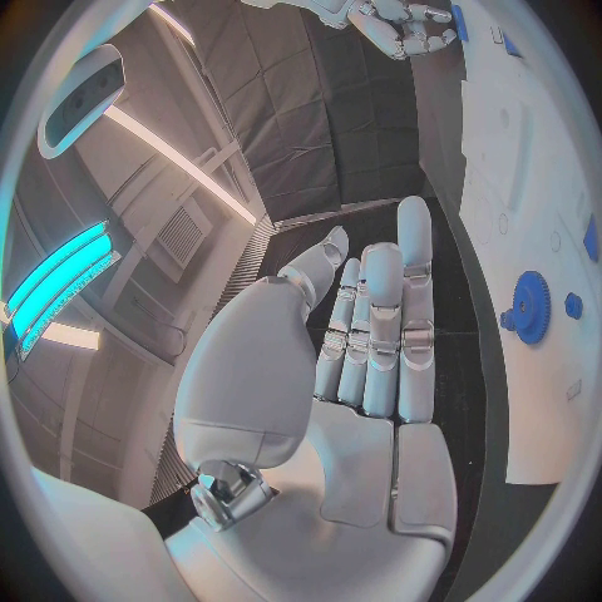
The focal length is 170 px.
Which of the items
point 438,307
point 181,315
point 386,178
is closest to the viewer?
point 438,307

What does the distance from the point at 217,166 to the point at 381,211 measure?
1830 millimetres

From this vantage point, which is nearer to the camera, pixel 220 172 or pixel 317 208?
pixel 317 208

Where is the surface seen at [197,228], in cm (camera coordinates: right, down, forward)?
(-119.9, -67.2, 163.2)

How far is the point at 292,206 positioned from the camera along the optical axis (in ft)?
4.63

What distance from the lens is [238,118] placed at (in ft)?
2.98

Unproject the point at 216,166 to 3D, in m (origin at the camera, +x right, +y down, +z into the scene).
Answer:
(-1.029, -1.292, 1.601)

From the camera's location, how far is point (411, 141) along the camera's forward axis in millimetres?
852

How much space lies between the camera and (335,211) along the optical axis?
1385 millimetres

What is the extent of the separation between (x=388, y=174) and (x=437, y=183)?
92.5 cm

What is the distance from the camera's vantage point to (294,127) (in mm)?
941

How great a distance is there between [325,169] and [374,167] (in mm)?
378

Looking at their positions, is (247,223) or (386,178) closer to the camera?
(386,178)

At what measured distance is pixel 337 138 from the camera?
97.5 centimetres

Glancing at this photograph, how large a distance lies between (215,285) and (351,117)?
176.3cm

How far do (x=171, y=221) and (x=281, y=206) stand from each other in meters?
1.17

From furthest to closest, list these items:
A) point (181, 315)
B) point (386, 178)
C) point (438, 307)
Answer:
point (181, 315)
point (386, 178)
point (438, 307)

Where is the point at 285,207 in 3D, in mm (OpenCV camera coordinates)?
(-166, -689, 1433)

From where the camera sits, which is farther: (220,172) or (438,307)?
(220,172)

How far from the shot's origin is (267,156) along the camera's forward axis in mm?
1109

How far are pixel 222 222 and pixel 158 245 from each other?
32.77 inches

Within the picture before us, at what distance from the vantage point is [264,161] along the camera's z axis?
1.14m

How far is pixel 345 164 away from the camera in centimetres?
110.6
